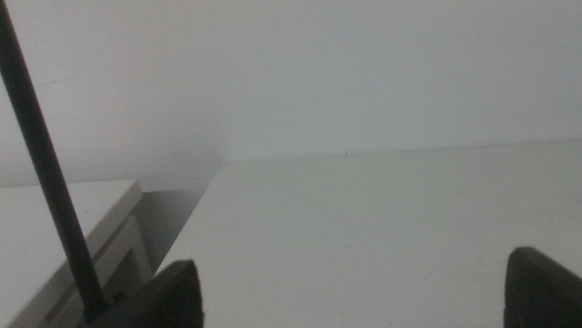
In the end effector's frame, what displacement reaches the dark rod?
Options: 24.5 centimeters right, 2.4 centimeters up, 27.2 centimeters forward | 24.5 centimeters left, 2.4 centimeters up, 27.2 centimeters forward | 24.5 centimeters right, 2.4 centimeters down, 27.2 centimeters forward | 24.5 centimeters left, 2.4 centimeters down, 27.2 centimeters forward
24.5 centimeters left, 2.4 centimeters up, 27.2 centimeters forward
